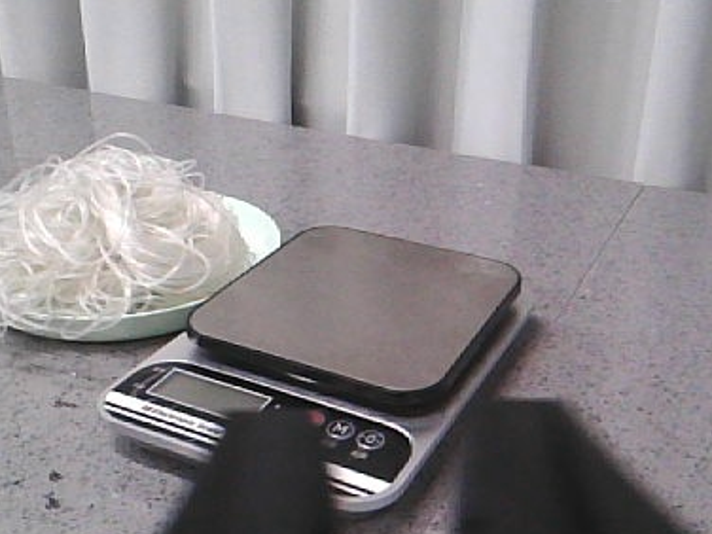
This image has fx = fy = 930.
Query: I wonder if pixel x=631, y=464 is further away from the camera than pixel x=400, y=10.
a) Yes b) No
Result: b)
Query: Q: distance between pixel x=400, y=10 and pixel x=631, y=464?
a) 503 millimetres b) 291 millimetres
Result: a)
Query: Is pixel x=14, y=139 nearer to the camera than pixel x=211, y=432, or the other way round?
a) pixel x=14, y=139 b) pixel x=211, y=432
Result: b)
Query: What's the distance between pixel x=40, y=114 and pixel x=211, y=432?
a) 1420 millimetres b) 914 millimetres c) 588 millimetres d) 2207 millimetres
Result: c)
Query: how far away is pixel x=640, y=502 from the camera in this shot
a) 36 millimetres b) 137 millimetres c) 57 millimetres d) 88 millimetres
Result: d)
